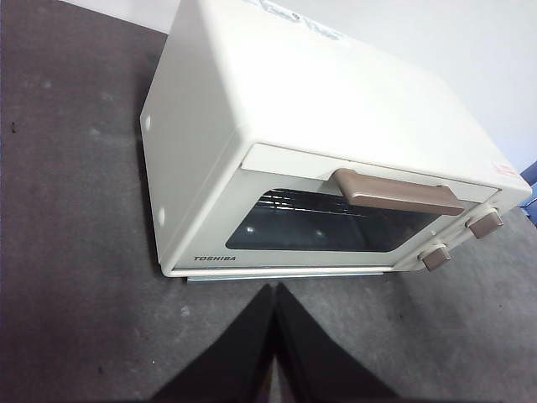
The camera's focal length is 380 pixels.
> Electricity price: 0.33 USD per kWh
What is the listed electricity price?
The listed electricity price is 0.33 USD per kWh.
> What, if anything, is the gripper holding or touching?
Nothing visible
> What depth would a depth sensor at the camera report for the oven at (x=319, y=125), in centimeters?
27.2 cm.
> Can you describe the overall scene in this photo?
A white Toshiba toaster oven sits on a dark, worn-looking surface, seen at a tilted angle from above. Its door has a dark glass window and a brown handle, with matching brown knobs to the right. A dark, out-of-focus pointed shape rises from the bottom edge of the view.
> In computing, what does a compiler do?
A compiler translates source code written in a programming language into another form, such as machine code, that a computer can run.
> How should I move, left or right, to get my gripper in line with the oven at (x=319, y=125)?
Right.
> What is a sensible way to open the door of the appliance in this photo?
Grip the brown handle along the top of the door and pull it gently outward and down.
